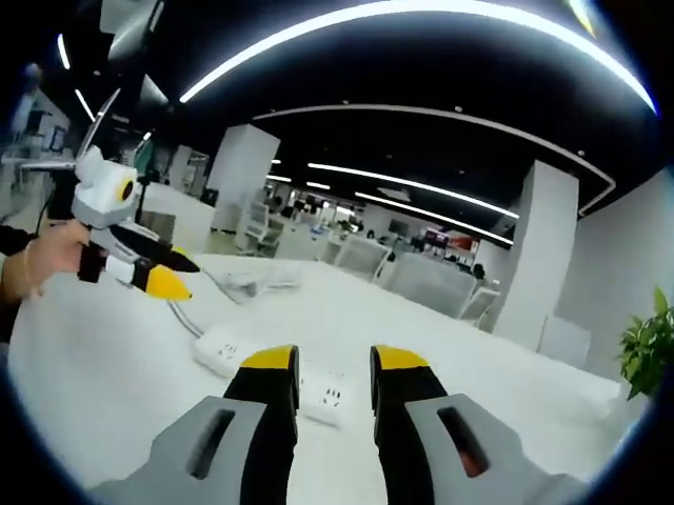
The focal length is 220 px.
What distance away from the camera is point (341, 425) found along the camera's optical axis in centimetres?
20.2

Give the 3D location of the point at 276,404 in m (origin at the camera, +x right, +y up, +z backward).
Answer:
(-0.021, -0.054, -0.064)

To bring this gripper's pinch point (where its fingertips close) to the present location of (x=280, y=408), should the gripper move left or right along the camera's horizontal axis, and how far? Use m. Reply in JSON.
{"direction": "left", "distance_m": 0.031}

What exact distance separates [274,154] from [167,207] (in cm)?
358.7

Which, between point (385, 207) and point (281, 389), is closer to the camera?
point (281, 389)

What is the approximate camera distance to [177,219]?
65.54 inches

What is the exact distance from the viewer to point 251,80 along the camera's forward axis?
2611mm

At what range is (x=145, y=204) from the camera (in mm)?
1378

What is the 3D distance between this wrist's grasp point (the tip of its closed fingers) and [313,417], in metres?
0.16

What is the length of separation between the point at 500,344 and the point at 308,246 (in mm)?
2372

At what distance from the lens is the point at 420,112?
2.25m

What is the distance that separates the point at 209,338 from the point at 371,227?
410.9cm

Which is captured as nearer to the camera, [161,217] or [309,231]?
[161,217]

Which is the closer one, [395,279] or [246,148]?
[395,279]

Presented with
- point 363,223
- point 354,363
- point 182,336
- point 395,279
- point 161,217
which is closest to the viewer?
point 182,336

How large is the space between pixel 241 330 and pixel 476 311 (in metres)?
1.77

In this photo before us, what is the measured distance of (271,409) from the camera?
6.1cm

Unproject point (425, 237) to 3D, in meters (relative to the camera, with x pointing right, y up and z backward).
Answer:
(1.650, 0.267, -3.850)

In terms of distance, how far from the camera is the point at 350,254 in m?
1.90

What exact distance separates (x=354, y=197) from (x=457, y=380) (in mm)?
4202

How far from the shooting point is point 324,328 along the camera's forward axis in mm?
450

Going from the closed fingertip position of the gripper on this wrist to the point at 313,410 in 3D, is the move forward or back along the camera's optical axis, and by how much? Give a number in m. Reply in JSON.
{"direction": "forward", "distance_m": 0.078}

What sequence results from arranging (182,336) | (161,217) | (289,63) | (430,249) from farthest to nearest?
(430,249) → (289,63) → (161,217) → (182,336)

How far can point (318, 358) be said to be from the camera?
1.103ft

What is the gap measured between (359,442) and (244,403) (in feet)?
0.68

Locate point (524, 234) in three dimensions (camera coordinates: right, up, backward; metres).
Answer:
(2.092, 0.196, -1.806)

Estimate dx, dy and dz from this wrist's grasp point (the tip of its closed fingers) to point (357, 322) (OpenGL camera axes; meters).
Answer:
(0.043, -0.120, -0.407)
